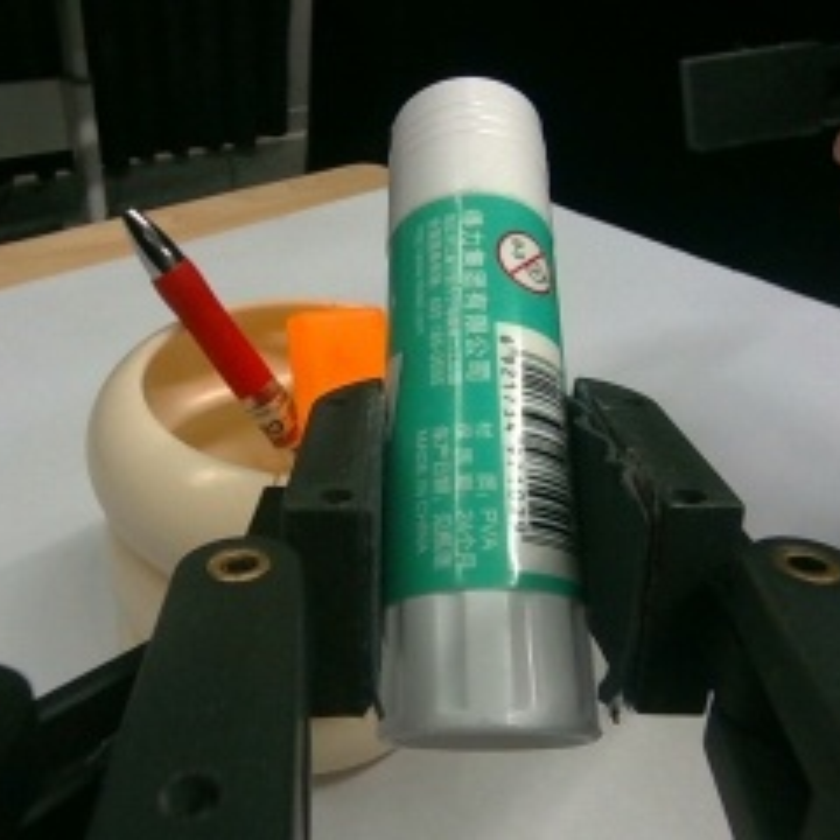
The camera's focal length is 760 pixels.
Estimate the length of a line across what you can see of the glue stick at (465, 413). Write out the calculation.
Real size ≈ 2.0 cm
Opposite edges: (390, 413), (565, 413)
Size in the image = 565 - 390 = 175 px
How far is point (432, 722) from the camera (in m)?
0.073
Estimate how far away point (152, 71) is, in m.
2.198
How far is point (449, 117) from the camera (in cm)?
10.5
